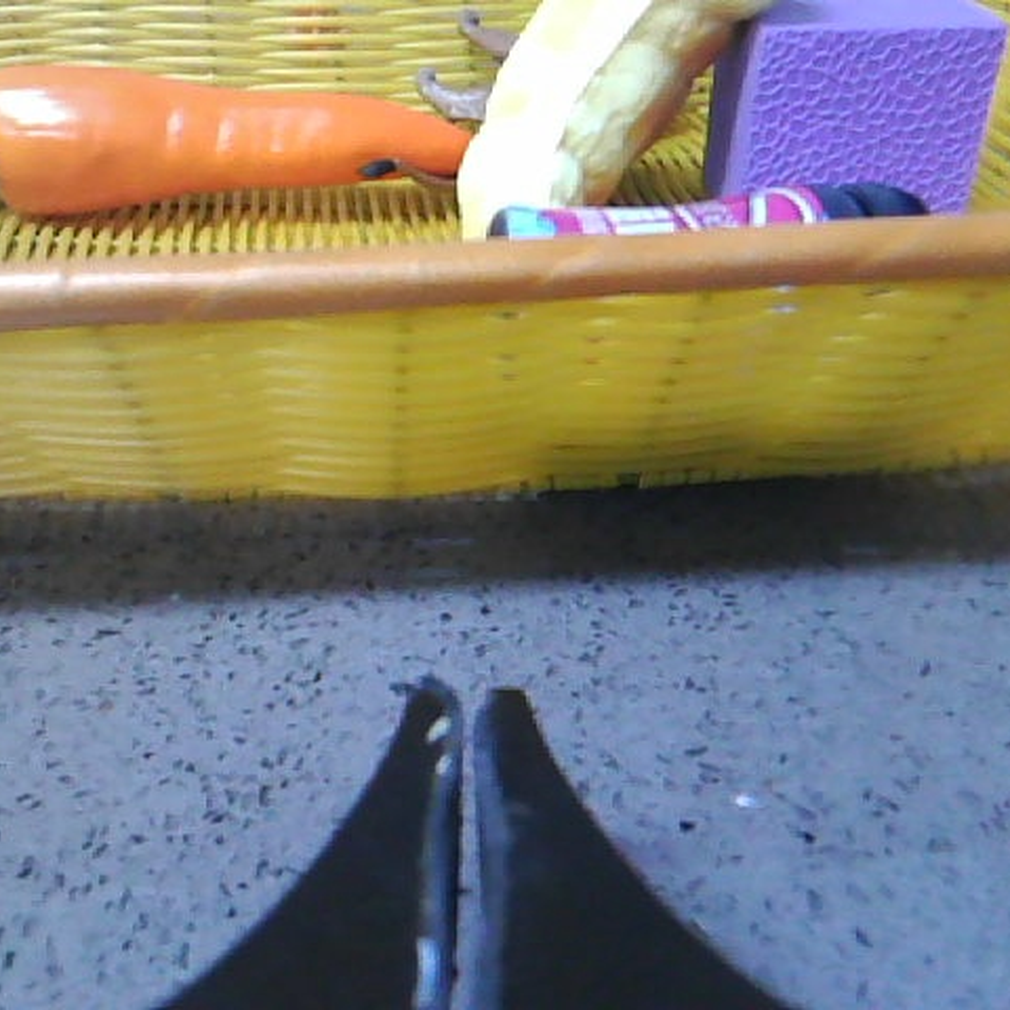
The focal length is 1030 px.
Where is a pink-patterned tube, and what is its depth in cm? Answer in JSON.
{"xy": [705, 211], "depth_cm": 20.0}
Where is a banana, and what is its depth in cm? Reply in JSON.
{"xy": [590, 95], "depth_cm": 27.3}
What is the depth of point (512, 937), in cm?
6.9
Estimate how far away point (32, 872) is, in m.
0.146
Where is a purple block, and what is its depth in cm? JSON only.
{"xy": [853, 95], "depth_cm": 26.5}
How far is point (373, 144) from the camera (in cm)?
30.2
